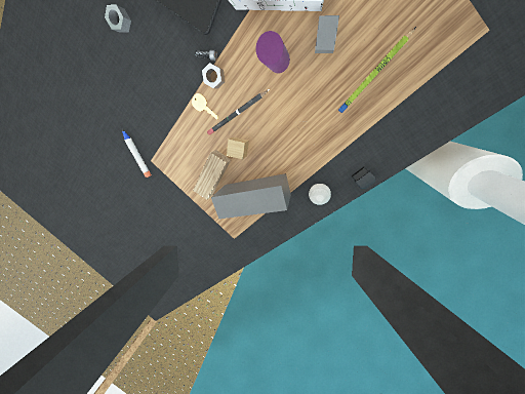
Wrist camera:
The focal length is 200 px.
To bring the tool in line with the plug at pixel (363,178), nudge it right.
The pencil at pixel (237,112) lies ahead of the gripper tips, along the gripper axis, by twenty-eight centimetres.
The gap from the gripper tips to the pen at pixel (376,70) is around thirty-three centimetres.
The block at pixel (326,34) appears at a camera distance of twenty-eight centimetres.
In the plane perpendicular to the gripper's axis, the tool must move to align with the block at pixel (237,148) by five centimetres left and eight centimetres up.
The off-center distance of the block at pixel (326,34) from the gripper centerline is nine centimetres right.
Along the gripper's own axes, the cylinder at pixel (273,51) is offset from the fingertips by one centimetre right, nineteen centimetres up and eighteen centimetres forward.
